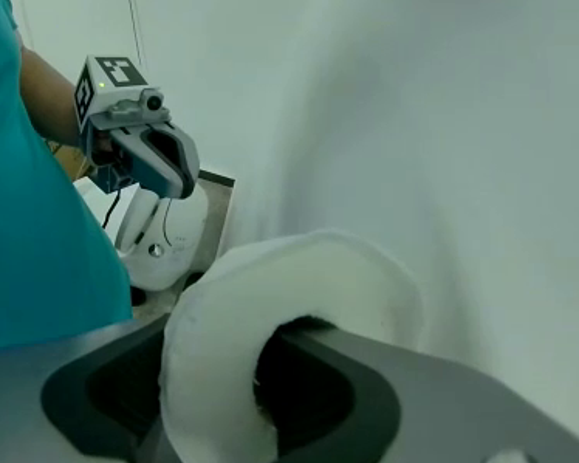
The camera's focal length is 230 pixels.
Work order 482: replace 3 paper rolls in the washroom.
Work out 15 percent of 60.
9
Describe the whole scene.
A gripper in the foreground holds a white paper roll near a plain white wall. On the left, a person in a teal top holds another gripper device with black-and-white square markers on it. A white, rounded fixture is visible on the floor behind them.
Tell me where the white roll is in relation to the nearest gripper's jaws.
The white roll is between the gripper's jaws, with one jaw poking into its hollow centre.
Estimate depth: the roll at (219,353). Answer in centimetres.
About 7.7 centimetres.
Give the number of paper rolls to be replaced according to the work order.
The work order calls for 3 paper rolls to be replaced.
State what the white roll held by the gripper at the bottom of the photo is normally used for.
It looks like a roll of toilet paper, which is normally used for wiping and personal hygiene.
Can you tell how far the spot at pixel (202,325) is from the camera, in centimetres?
About 7.4 centimetres.
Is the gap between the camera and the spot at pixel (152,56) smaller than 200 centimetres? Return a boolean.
True
